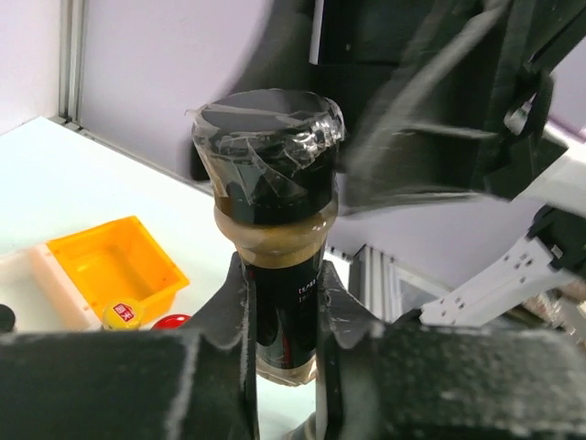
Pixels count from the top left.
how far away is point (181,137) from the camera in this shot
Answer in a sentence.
From where the picture was taken, point (181,137) is about 78.5 centimeters away.
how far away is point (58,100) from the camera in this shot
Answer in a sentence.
From where the picture was taken, point (58,100) is about 74.0 centimeters away.
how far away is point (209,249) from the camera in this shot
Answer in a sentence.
From where the picture was taken, point (209,249) is about 65.4 centimeters away.
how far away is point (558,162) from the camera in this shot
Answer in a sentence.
From where the picture was taken, point (558,162) is about 27.7 centimeters away.
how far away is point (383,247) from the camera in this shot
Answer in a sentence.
From where the picture was taken, point (383,247) is about 87.8 centimeters away.
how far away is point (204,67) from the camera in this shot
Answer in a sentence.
From where the picture was taken, point (204,67) is about 68.3 centimeters away.
